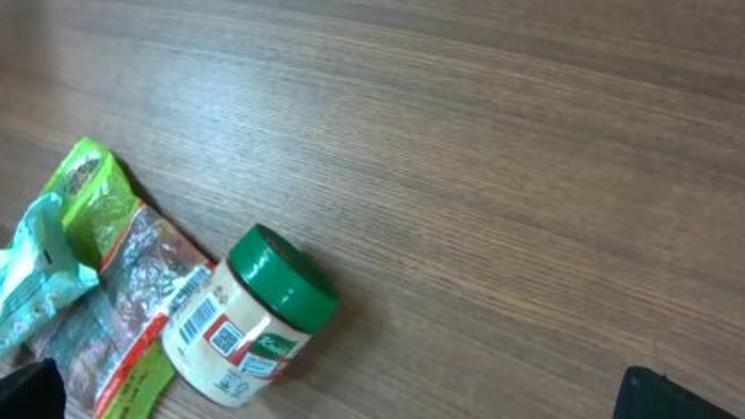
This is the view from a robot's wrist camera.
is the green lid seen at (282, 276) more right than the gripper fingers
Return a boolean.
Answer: False
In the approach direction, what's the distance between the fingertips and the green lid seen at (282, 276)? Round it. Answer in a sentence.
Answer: The remaining forward travel before the fingers are even with the green lid seen at (282, 276) is 7 in.
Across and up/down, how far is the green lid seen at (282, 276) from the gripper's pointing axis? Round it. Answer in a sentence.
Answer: The alignment correction needed for the green lid seen at (282, 276) in the gripper's frame is 1 in to the left and 4 in down.
